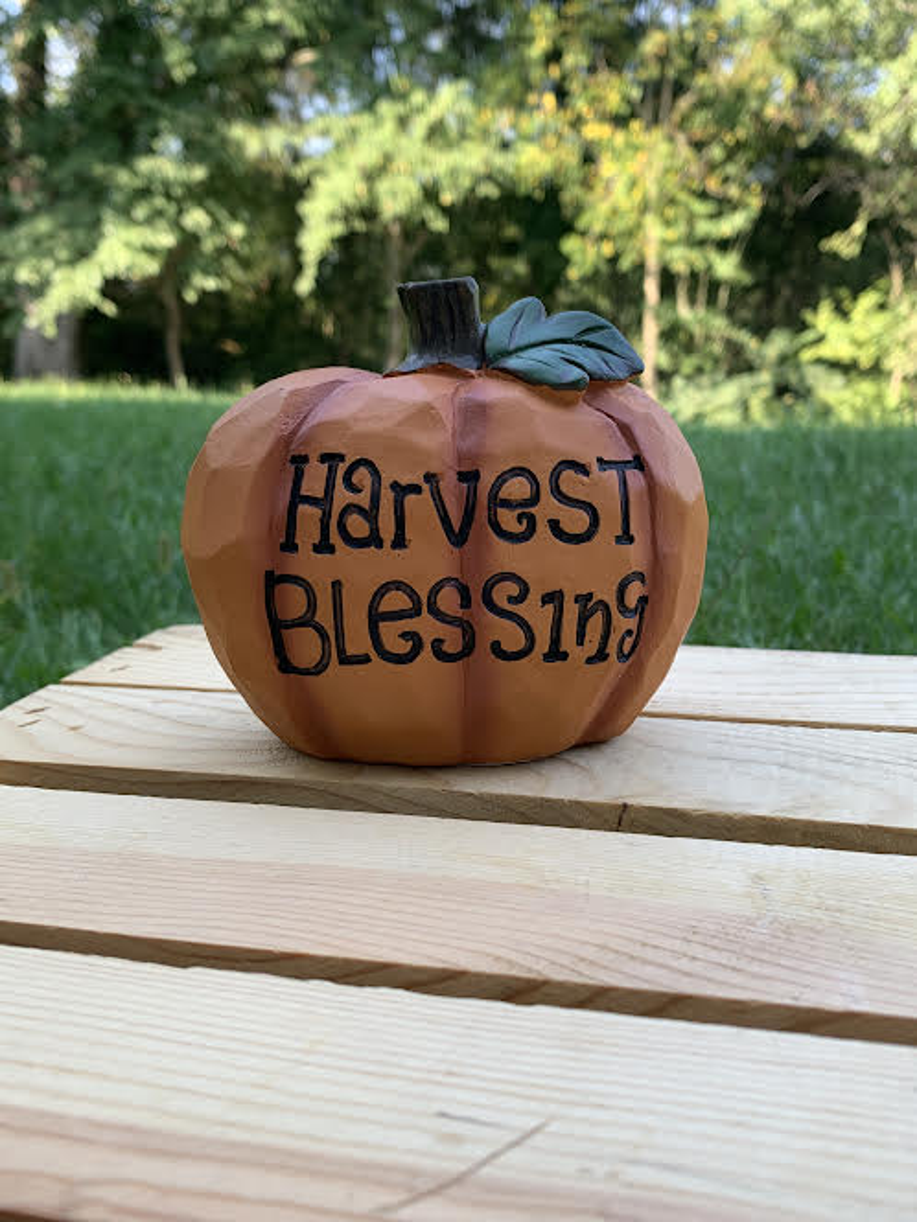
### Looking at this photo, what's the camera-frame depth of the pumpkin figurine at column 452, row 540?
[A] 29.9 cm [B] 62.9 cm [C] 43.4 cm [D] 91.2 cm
[C]

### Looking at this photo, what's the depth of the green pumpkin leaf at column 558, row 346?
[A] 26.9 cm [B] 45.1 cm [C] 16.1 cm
[B]

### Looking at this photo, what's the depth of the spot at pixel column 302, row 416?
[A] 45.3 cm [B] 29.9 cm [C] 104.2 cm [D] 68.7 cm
[A]

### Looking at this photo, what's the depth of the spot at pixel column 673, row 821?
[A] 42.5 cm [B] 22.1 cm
[A]

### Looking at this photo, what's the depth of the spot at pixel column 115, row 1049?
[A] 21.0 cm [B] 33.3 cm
[B]

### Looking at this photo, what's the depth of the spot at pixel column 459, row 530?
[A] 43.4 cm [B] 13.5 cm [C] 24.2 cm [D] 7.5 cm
[A]

